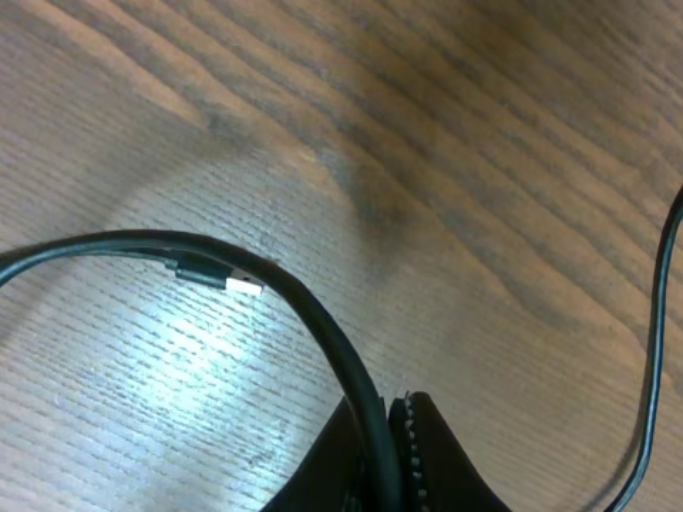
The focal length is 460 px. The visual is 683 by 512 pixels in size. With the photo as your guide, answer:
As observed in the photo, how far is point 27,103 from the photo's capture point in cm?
16.8

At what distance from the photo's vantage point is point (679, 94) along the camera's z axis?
0.166 m

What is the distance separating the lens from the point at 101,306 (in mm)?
183

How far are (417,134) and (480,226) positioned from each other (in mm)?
43

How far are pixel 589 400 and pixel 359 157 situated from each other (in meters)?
0.144

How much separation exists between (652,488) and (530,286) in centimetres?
12.1

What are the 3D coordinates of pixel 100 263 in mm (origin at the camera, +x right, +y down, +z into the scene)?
(-88, 3, 179)

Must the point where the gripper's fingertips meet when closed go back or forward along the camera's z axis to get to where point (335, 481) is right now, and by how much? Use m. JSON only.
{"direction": "back", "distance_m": 0.034}

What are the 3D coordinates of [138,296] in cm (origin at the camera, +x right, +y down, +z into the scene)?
(-7.6, 1.5, 18.2)

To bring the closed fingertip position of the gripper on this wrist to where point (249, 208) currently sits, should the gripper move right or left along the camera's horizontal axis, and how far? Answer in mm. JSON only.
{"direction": "left", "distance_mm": 42}

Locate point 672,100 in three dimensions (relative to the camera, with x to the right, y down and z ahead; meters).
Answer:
(0.128, -0.061, 0.166)

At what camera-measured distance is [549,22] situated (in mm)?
161

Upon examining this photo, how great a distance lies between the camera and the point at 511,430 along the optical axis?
0.638 ft

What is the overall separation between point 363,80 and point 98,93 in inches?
3.59

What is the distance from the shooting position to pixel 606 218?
175 mm

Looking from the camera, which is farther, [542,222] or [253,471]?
[253,471]

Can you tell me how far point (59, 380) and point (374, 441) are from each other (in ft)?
0.538

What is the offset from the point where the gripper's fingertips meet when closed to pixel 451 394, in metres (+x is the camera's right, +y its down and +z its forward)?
(0.038, 0.025, 0.096)

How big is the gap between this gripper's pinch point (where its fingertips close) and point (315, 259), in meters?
0.092

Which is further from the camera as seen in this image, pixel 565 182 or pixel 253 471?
pixel 253 471

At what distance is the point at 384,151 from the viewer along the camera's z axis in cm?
17.0

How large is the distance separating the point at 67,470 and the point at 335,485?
0.185 metres

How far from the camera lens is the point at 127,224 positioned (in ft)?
0.578

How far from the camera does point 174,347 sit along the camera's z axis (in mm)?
186
